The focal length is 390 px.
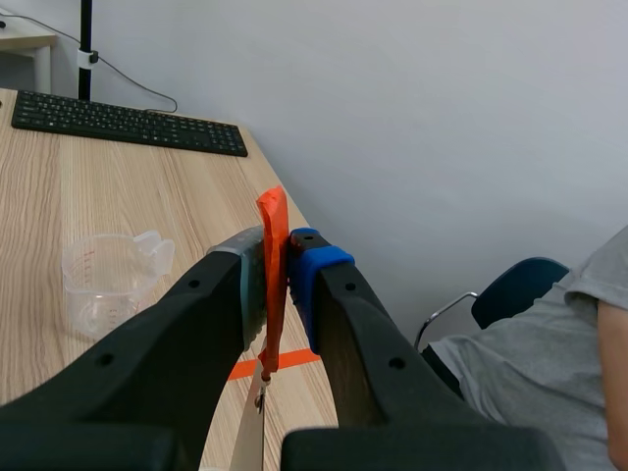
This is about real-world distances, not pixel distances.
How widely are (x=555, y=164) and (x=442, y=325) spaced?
0.496 metres

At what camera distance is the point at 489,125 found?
32.16 inches

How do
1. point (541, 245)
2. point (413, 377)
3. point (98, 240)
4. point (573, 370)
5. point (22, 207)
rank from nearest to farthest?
point (413, 377)
point (98, 240)
point (22, 207)
point (573, 370)
point (541, 245)

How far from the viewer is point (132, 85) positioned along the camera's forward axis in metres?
0.983

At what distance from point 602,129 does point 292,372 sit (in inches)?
30.44

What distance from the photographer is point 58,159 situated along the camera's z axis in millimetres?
615

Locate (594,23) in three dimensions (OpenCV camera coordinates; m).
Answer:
(0.501, -0.384, 0.692)

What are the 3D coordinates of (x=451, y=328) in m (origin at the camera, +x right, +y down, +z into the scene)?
(0.362, 0.261, 1.051)

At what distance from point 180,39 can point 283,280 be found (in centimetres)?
96.0

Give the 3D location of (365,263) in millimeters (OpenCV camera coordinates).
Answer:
(126, 84, 1067)

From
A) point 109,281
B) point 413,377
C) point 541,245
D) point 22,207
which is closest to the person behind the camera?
point 413,377

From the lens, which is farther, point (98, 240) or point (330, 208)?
point (330, 208)

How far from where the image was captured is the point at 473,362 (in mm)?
740

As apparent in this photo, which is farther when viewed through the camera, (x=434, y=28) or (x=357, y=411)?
(x=434, y=28)

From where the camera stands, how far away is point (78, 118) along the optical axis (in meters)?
0.699

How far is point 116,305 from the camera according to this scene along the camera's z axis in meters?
0.373

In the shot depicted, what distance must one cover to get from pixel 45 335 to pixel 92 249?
9.9 cm

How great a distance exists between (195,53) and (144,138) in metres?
0.301

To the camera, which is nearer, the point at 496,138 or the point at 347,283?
the point at 347,283

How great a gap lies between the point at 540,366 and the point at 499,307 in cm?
23.9

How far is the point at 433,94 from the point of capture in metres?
0.816

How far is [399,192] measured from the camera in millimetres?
943

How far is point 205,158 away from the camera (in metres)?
0.782
